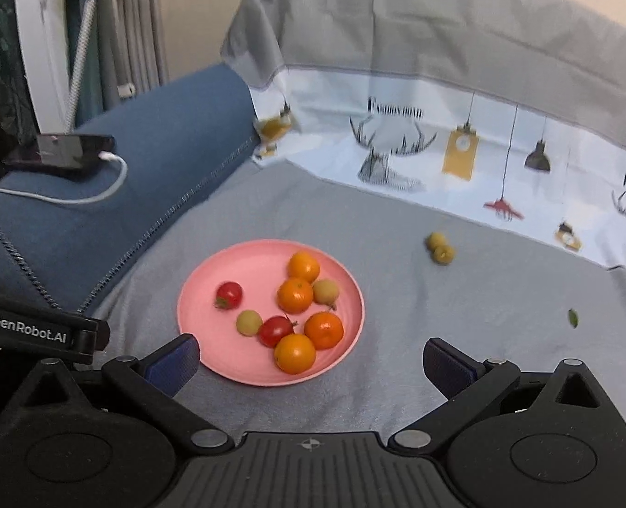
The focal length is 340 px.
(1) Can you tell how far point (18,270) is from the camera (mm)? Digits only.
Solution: 233
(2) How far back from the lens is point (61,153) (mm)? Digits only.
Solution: 308
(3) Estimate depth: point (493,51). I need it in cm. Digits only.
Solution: 51
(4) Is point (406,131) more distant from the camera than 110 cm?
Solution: no
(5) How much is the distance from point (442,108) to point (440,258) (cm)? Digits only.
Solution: 33
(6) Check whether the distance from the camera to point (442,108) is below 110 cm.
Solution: yes
